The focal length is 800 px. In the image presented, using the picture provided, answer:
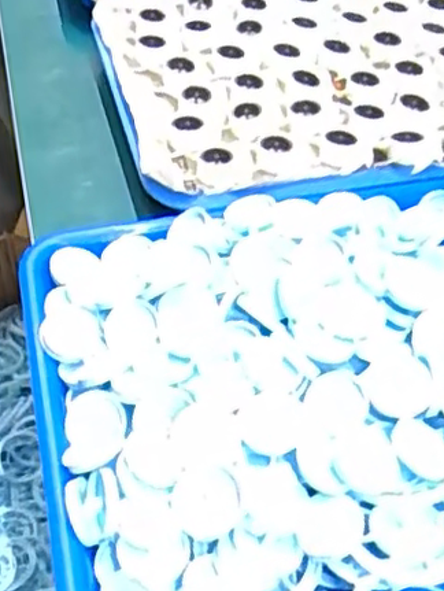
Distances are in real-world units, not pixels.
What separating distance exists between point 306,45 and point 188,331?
0.984ft

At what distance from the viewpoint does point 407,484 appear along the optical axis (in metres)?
0.370

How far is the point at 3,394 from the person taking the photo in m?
0.907

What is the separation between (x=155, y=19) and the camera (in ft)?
2.023

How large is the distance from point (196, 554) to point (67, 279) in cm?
17.3

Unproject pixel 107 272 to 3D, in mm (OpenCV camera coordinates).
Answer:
(-66, -14, 457)

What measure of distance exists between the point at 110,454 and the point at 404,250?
210 mm

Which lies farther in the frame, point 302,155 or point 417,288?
point 302,155

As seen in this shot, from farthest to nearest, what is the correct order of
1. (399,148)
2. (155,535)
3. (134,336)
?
(399,148)
(134,336)
(155,535)

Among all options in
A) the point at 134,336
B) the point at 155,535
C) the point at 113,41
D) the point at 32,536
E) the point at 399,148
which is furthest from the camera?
the point at 32,536

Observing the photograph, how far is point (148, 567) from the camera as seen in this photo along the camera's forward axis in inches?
13.77

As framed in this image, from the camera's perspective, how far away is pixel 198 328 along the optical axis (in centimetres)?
41.1

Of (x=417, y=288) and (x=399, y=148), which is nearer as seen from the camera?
(x=417, y=288)

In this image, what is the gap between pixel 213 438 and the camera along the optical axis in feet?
1.216

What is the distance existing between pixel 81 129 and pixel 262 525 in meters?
0.342

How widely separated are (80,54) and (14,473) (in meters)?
0.471

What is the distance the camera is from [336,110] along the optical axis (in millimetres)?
559

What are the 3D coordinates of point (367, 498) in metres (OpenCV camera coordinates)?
(0.065, 0.091, 0.367)

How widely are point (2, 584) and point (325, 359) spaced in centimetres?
50.9

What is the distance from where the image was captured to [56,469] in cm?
36.9

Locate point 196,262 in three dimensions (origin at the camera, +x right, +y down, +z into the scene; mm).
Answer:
(-14, -18, 441)

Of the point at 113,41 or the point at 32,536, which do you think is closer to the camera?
the point at 113,41

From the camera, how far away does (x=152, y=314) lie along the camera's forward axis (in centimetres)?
42.0
